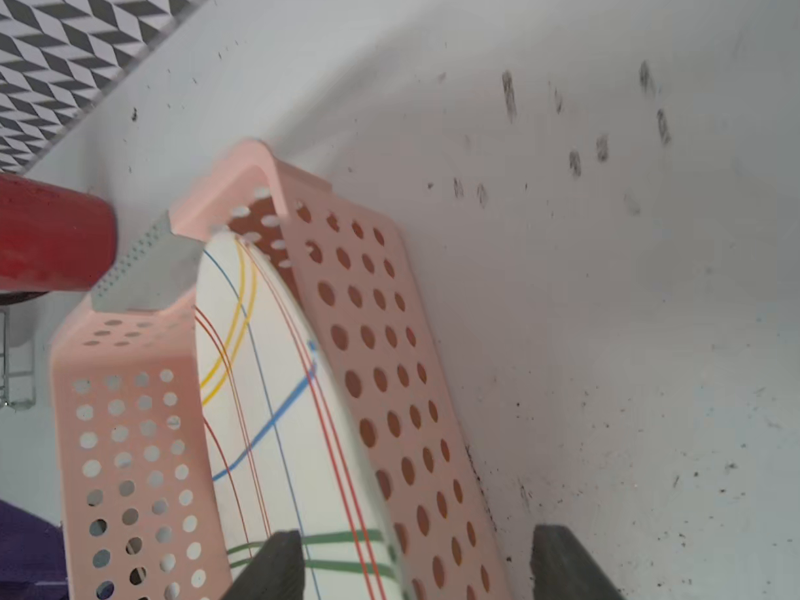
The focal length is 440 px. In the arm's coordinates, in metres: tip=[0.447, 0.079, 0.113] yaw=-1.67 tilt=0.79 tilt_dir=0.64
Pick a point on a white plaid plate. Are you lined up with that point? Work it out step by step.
White plaid plate: pixel (274, 426)
Spot straight below the gripper: (384, 540)
Gap right in the picture ≈ -0.061 m
Gap up in the picture ≈ 0.011 m
Picture right, in the arm's axes = (cos(yaw), sin(yaw)) = (cos(-1.67), sin(-1.67)) = (-0.099, -0.995)
Picture up, in the arm's axes = (-sin(yaw), cos(yaw)) = (0.995, -0.099)
Move = gap right · picture right + gap up · picture up = -0.061 · (-0.099, -0.995) + 0.011 · (0.995, -0.099) = (0.017, 0.060) m
New position = tip + move = (0.447, 0.079) + (0.017, 0.060) = (0.464, 0.139) m
Length of the move = √(0.017² + 0.060²) = 0.062 m
Lined up (within 0.02 m)? 0.062 ≥ 0.02, so no
